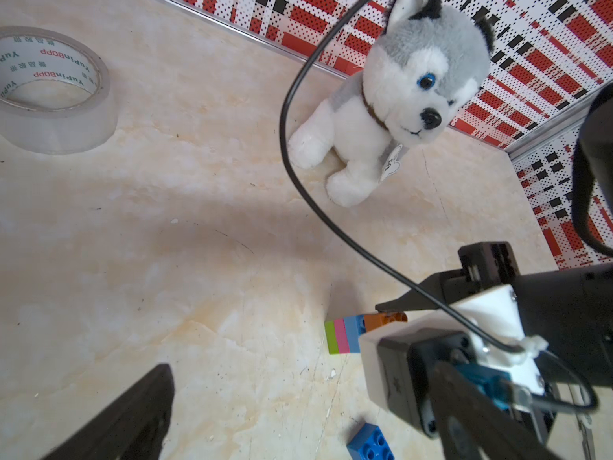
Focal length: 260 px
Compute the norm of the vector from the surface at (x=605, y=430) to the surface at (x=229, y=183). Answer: 71.7 cm
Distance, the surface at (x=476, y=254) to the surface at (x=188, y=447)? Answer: 25.1 cm
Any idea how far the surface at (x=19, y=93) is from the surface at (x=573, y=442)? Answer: 81.8 cm
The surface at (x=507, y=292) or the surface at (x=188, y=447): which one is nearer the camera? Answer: The surface at (x=507, y=292)
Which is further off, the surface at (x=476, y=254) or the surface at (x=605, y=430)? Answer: The surface at (x=605, y=430)
